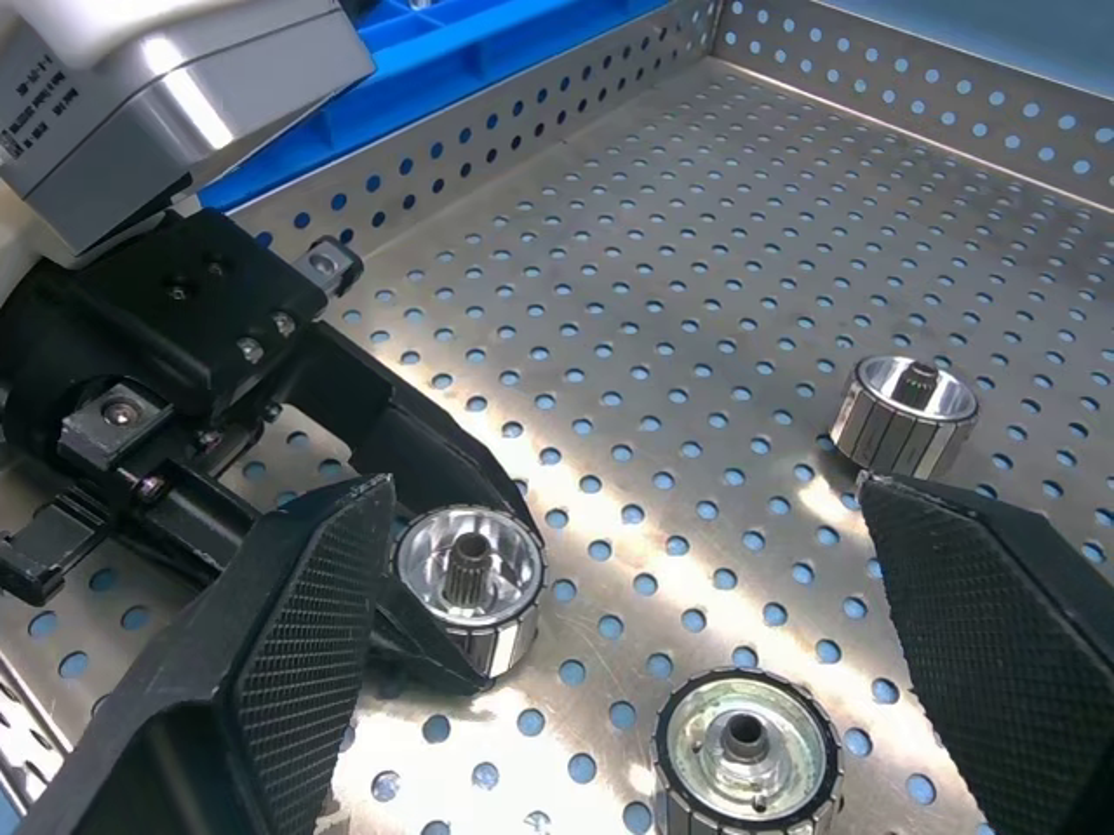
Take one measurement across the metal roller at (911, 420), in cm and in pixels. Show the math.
True span ≈ 3.7 cm
Endpoints: (844, 397), (965, 439)
Apparent span = √((965 - 844)² + (439 - 397)²) = 128 px
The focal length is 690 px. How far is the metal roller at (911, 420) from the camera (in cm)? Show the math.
Depth = focal length × true span / apparent span = 690 × 3.7 / 128 = 19.9 cm
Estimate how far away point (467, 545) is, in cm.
16.2
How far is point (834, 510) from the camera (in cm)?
21.3
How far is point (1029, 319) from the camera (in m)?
0.284
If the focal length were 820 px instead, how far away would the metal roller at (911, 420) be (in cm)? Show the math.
Depth = focal length × true span / apparent span = 820 × 3.7 / 128 = 23.7 cm
